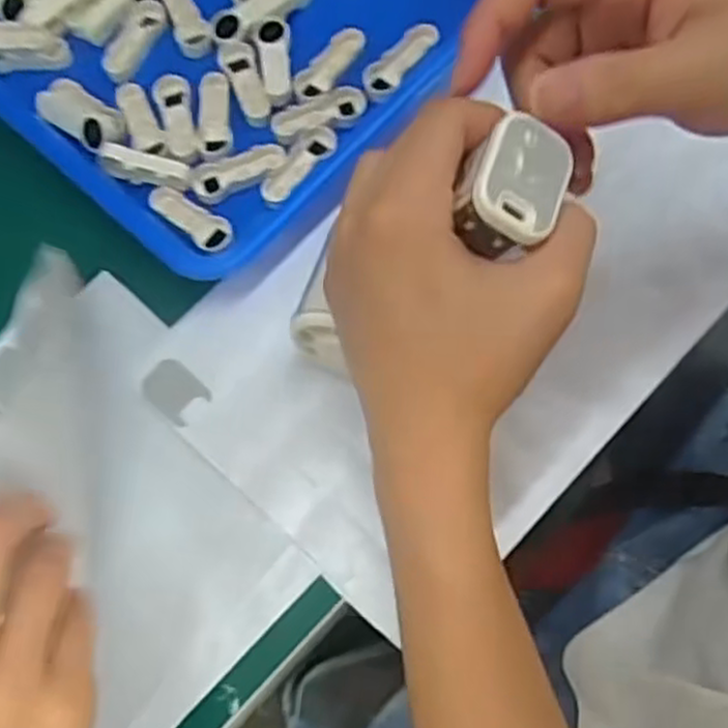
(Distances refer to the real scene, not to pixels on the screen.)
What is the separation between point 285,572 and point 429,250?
174 millimetres

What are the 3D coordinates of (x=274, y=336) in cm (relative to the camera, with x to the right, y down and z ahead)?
(-4.6, -1.0, 39.9)

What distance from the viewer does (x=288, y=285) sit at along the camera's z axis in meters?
0.403

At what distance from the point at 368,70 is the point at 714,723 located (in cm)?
40.3

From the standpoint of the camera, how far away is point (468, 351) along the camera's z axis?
25.9cm

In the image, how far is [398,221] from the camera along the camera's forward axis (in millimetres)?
258

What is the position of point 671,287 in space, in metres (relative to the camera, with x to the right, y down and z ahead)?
(0.153, -0.033, 0.407)

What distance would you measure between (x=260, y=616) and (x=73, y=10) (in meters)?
0.356

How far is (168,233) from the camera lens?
1.344 feet

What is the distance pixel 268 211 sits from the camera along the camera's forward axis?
41.9 centimetres

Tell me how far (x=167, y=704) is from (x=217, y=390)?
0.152m

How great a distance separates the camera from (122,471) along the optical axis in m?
0.375

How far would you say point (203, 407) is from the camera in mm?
384

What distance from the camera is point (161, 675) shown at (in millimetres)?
342

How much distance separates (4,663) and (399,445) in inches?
5.66

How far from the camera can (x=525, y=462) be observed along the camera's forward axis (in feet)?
1.205

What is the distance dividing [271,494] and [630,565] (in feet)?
0.925

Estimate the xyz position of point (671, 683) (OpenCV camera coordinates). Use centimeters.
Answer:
(17.7, 18.7, 43.0)
